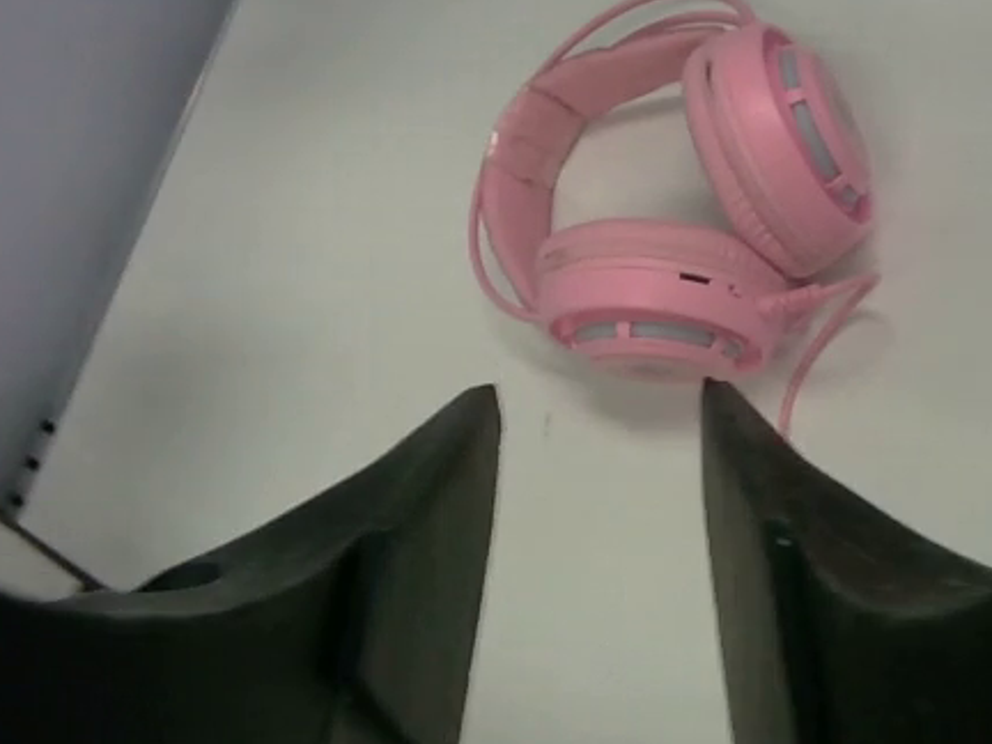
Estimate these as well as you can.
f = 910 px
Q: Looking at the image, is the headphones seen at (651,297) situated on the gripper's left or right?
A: Right.
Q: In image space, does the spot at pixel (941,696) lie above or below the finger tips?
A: Below.
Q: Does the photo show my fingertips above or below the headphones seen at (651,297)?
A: Below.
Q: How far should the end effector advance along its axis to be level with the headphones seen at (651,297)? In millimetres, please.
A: About 129mm.
